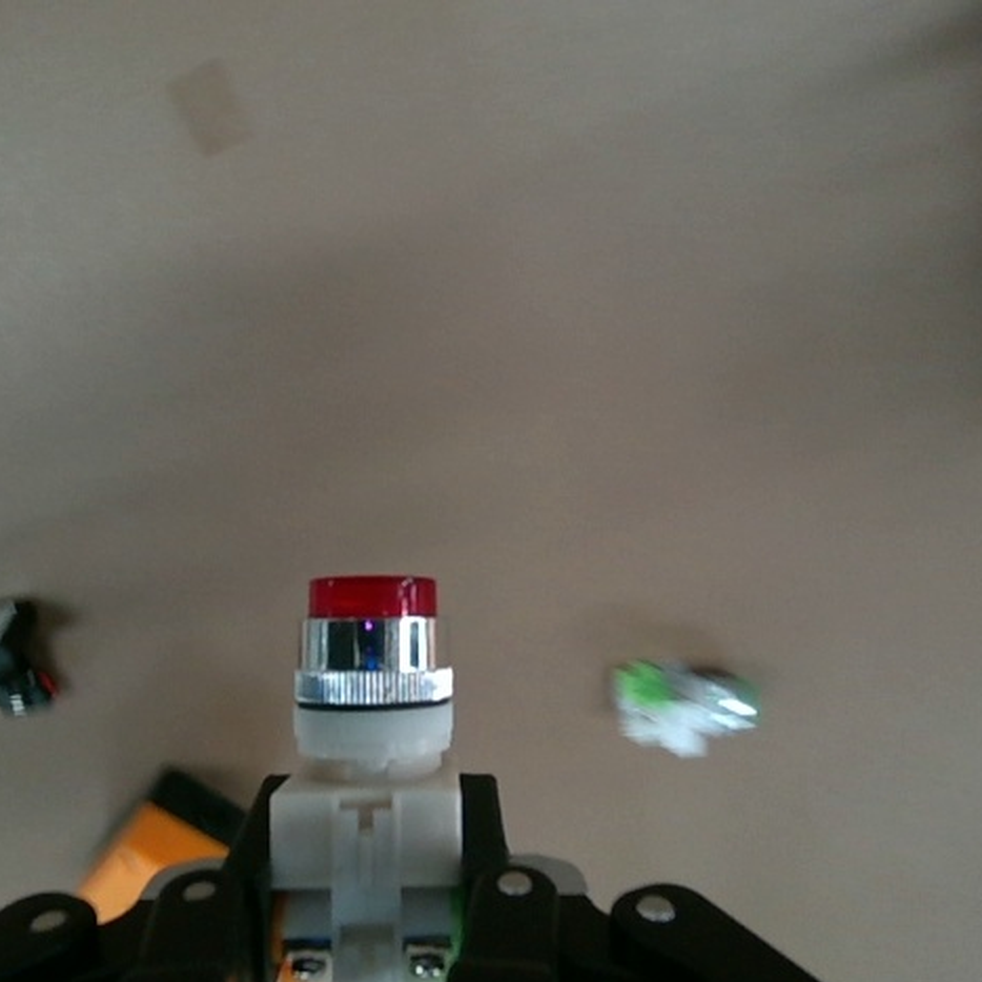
> If a lamp at the camera lit two equally pale objects, which would get less light, the green-tipped switch near (686, 705) or the red button near (371, 697)?
The green-tipped switch
> If you edit the photo so the red button near (371, 697) and the green-tipped switch near (686, 705) trade places, would the red button near (371, 697) then be on the right or left of the green-tipped switch near (686, 705)?
Right
> Suppose a lens blur is added that grows stronger with distance from the camera. Which of the green-tipped switch near (686, 705) or the red button near (371, 697) would be less blurred?
The red button
> If someone looked at this image through the back of the sheet, on which side of the red button near (371, 697) would they see the green-tipped switch near (686, 705), right or left?
Left
